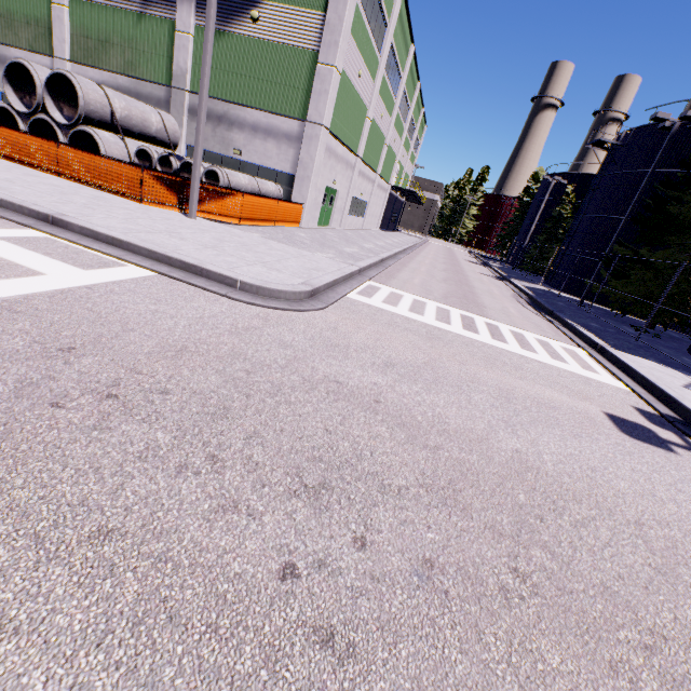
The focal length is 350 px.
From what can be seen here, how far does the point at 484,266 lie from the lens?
1326 inches

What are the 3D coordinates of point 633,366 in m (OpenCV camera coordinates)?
(6.88, 0.50, 8.27)

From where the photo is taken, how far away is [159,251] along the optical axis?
6.54 m

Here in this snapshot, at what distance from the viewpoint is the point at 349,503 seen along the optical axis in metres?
2.59

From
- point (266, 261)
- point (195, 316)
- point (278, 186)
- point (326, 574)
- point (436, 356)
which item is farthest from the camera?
point (278, 186)

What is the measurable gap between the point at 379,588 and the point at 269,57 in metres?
22.4

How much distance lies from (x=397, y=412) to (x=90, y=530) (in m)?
2.90

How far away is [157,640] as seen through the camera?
5.16 ft

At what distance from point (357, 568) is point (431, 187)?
272ft

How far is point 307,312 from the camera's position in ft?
21.1

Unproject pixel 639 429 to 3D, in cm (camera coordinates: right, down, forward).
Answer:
(468, 133, 550)

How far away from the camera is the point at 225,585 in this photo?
1.86 meters

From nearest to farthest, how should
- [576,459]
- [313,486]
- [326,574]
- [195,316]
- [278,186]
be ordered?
[326,574]
[313,486]
[576,459]
[195,316]
[278,186]

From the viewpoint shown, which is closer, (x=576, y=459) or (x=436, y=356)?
(x=576, y=459)

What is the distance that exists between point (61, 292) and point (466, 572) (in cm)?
552

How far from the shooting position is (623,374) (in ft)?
27.1

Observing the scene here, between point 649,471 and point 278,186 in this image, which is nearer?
point 649,471

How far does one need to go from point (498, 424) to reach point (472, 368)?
1779mm

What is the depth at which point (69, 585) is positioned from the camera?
168 cm

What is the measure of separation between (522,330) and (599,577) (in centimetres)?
849

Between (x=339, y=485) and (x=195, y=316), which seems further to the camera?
(x=195, y=316)

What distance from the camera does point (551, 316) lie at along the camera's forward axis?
1380 centimetres

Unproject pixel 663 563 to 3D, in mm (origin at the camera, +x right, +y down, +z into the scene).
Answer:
(2660, 1820, 2891)
